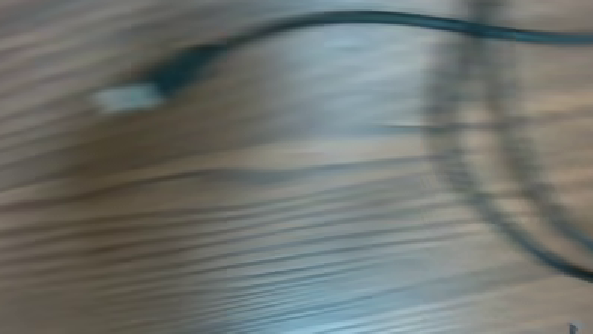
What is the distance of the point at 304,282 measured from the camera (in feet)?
0.67

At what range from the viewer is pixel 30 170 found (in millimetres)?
187

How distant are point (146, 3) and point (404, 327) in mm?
166

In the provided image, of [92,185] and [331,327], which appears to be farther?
[331,327]

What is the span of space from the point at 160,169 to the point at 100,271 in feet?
0.16

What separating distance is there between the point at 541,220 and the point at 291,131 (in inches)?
4.56

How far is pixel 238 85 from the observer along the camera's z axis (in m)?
0.18

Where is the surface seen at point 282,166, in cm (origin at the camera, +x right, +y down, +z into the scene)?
(-0.5, 0.0, 19.3)

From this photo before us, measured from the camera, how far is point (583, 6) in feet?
0.62

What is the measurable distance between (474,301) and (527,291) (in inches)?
1.00

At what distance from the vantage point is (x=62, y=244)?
0.634ft

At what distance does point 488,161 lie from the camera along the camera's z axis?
199 millimetres

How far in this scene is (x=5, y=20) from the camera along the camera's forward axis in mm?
176

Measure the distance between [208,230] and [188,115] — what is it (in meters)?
0.05

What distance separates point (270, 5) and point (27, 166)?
10.7 cm

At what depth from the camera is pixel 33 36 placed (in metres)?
0.18

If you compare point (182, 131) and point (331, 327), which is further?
point (331, 327)

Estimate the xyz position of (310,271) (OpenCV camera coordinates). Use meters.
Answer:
(0.006, 0.044, 0.203)

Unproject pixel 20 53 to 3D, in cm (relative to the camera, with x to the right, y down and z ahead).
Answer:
(-9.5, -3.9, 17.8)

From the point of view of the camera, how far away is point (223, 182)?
0.632ft
